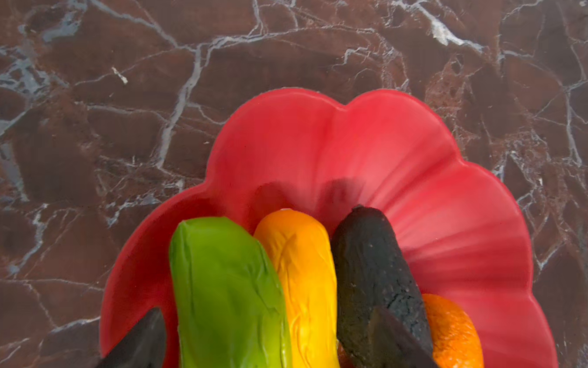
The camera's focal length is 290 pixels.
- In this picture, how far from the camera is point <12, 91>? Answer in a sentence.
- The photo places point <12, 91> at a depth of 0.143 metres.
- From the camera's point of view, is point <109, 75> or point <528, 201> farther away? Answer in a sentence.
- Looking at point <528, 201> and point <109, 75>, the one further back is point <528, 201>.
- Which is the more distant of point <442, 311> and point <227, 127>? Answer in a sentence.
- Seen from the camera, of point <442, 311> and point <227, 127> the further one is point <442, 311>.
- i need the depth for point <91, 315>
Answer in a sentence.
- The range from the camera to point <91, 315> is 0.150 metres.
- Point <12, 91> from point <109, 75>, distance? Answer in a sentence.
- The 3D distance between point <12, 91> and point <109, 75> comes to 0.049 metres.
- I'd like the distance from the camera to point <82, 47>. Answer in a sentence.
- Point <82, 47> appears at a camera distance of 0.159 metres.
